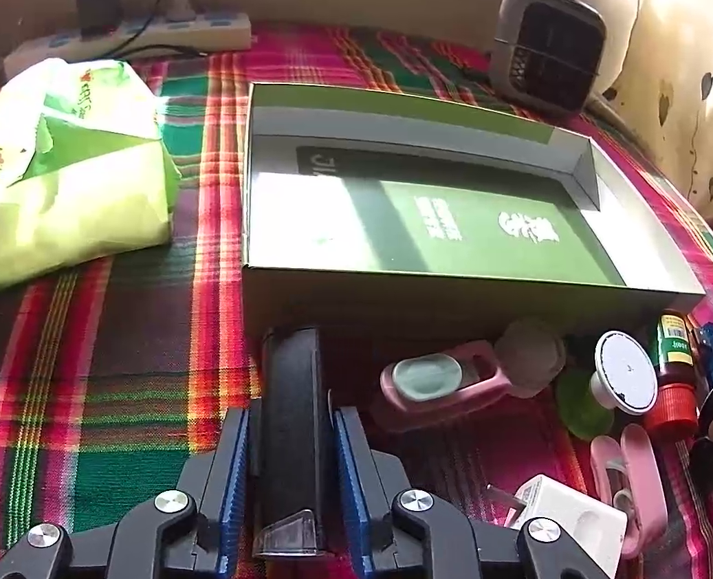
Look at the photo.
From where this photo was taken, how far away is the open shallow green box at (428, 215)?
About 212 millimeters.
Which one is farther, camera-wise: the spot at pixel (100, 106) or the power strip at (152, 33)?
The power strip at (152, 33).
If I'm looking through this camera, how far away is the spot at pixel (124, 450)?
About 109 millimeters.
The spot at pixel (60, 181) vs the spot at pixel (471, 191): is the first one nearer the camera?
Yes.
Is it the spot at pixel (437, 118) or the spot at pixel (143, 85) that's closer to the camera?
The spot at pixel (143, 85).
